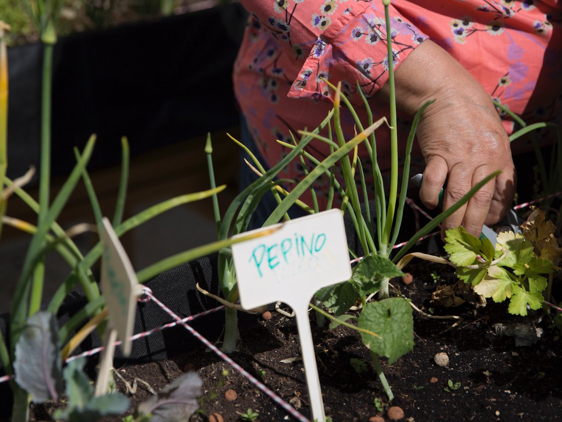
Q: What does the white label stake at pixel (295, 276) measure across? Use mm.
A: 82
